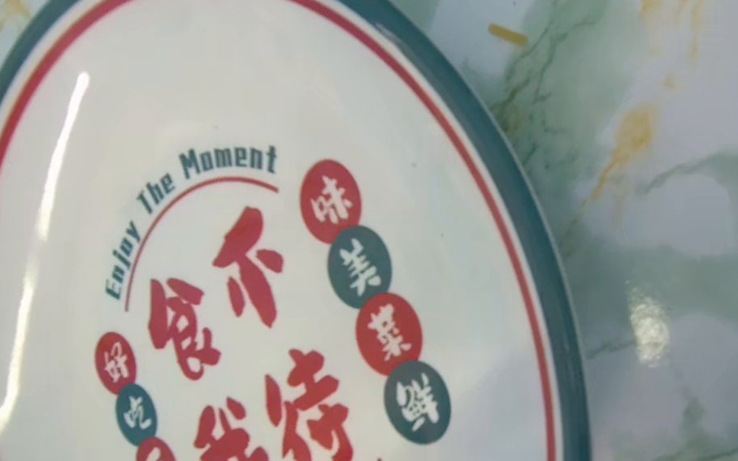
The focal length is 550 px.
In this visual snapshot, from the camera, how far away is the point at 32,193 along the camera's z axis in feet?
0.607

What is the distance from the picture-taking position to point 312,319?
14.0 centimetres

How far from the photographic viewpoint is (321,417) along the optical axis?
139mm

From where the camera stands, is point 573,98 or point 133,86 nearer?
point 573,98

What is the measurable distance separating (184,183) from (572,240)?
105mm

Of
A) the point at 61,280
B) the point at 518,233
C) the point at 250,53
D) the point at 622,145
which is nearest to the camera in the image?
the point at 518,233

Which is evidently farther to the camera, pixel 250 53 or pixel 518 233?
pixel 250 53

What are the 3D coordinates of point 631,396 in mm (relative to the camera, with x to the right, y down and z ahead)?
(59, 35, 111)

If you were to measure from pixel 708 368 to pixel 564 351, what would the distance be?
4.1cm

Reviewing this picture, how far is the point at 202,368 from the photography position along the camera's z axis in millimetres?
163

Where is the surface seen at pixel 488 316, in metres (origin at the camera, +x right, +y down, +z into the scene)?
(0.025, 0.017, 0.108)

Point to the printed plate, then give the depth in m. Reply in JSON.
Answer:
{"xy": [267, 329], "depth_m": 0.149}

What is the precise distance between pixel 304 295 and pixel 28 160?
0.310 ft

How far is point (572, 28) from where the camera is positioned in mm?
119

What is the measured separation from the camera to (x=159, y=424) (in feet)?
0.572

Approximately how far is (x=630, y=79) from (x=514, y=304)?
53 millimetres

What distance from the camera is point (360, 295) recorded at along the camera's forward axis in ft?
0.432

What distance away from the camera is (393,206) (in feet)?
0.403
